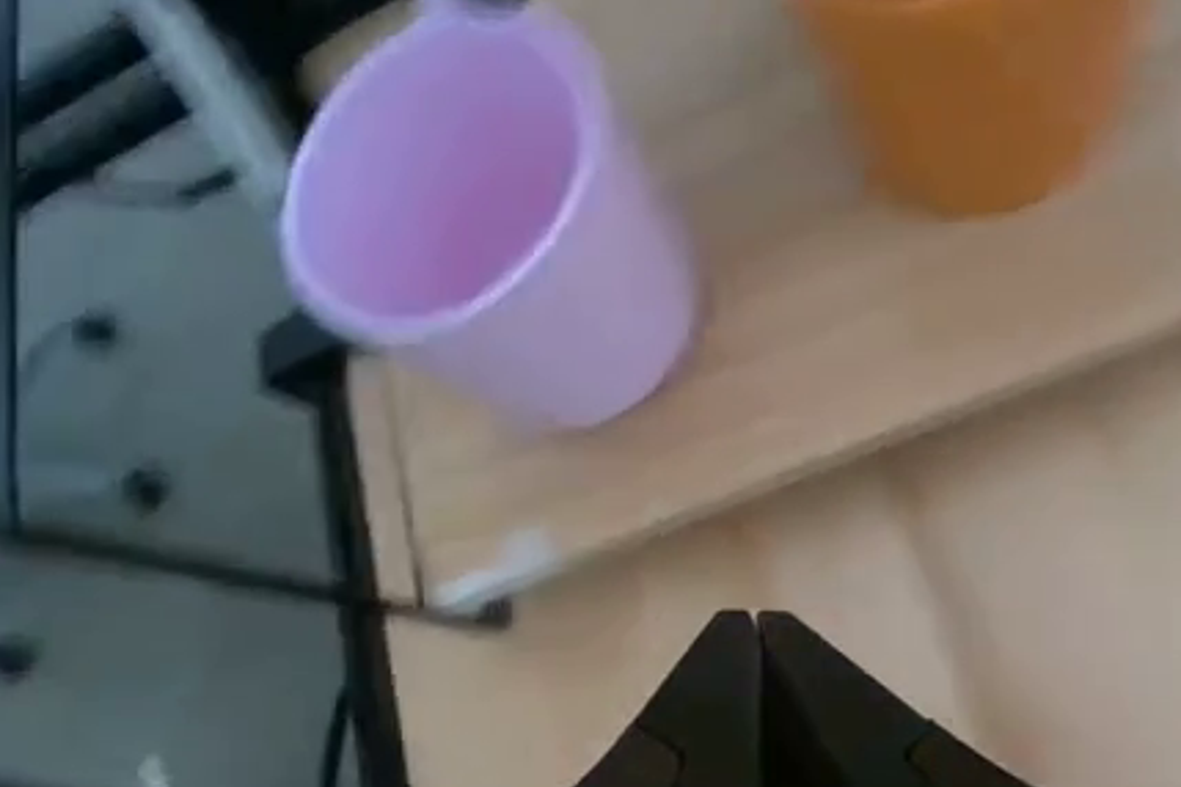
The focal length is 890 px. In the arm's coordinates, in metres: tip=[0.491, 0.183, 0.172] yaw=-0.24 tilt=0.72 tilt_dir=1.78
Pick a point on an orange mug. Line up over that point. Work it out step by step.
Orange mug: pixel (978, 75)
Going straight down, the gripper lands at: (925, 706)
Error right in the image ~ 0.031 m
Error up in the image ~ 0.124 m
Image right, in the arm's axes = (cos(yaw), sin(yaw)) = (cos(-0.24), sin(-0.24)) = (0.971, -0.238)
Image up, in the arm's axes = (-sin(yaw), cos(yaw)) = (0.238, 0.971)
Move = error right * image right + error up * image up = 0.031 * (0.971, -0.238) + 0.124 * (0.238, 0.971) = (0.060, 0.113) m
New position = tip + move = (0.491, 0.183) + (0.060, 0.113) = (0.551, 0.296) m
Distance to move = sqrt(0.060**2 + 0.113**2) = 0.128 m
Lined up already (within 0.02 m)? 0.128 >= 0.02, so no
